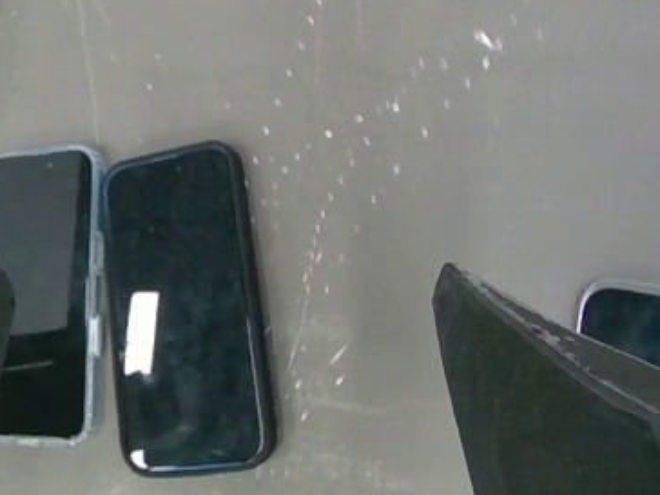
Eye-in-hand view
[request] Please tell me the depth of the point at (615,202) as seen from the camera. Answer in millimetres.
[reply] 303 mm
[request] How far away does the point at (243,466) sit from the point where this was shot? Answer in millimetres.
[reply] 316 mm
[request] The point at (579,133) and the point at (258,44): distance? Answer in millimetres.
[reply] 154 mm
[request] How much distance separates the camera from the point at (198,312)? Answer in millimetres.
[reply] 328 mm
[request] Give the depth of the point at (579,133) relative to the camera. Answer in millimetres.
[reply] 309 mm
